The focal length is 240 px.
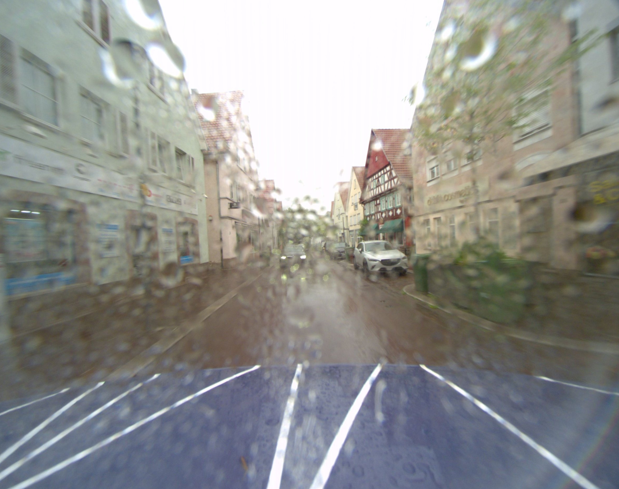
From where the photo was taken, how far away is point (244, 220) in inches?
746

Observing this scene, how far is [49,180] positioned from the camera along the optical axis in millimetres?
4763

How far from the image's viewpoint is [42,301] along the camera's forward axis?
452cm

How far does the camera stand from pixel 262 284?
982cm

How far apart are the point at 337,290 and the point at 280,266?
26.7 feet

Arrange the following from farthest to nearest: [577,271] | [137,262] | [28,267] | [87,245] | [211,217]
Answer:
[211,217], [577,271], [87,245], [28,267], [137,262]

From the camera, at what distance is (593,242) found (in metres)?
7.25

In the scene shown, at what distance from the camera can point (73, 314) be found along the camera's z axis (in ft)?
16.8

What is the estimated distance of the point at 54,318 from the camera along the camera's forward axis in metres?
4.74

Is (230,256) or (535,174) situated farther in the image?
(230,256)

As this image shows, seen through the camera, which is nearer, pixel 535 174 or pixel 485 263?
pixel 485 263

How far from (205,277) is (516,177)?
1339cm

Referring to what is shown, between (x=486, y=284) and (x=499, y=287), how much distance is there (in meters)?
0.19

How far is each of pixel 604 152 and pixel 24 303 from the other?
11.3 metres

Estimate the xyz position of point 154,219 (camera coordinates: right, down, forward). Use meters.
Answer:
(-5.29, -0.86, 7.90)

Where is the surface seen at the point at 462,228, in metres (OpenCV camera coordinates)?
(7.44, -0.78, 11.93)

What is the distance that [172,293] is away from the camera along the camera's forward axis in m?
8.54

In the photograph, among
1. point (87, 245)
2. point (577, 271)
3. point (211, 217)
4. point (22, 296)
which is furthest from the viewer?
point (211, 217)

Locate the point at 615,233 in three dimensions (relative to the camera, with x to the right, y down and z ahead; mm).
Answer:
(8965, -329, 7347)

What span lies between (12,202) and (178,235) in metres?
5.84

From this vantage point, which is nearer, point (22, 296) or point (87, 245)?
point (22, 296)

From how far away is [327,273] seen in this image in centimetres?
1275

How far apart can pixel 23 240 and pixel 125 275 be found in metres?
2.29
